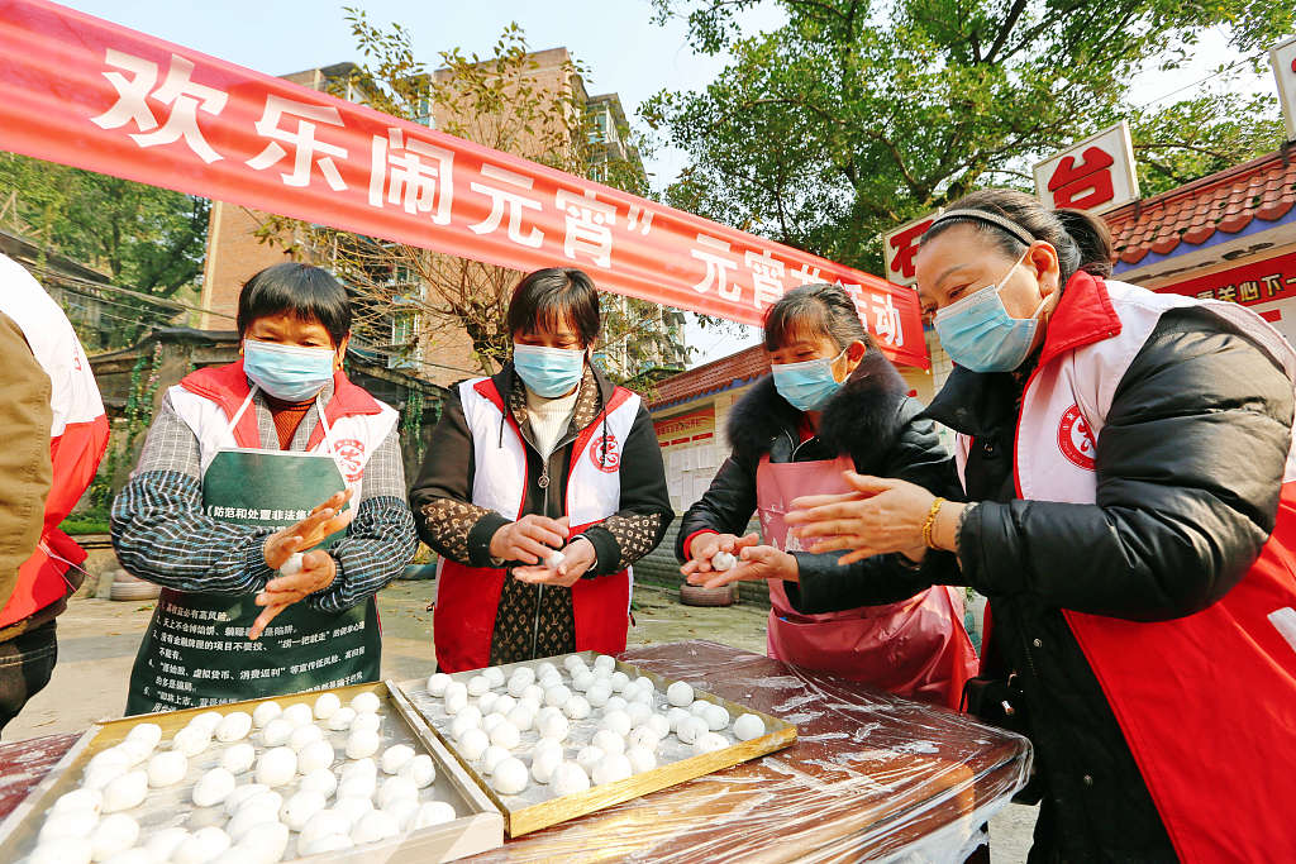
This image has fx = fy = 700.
In camera coordinates, the tray of rice balls at [584, 734] has a depth of 950 millimetres.
The distance between the lens and the woman wearing blue face mask at [267, 509] is 1156 millimetres.
From where the picture was taken, the black headband at [986, 220] is about 1003 millimetres away.
Depth comparison of the surface at [591, 496] and the blue face mask at [986, 330]: the farther is the surface at [591, 496].
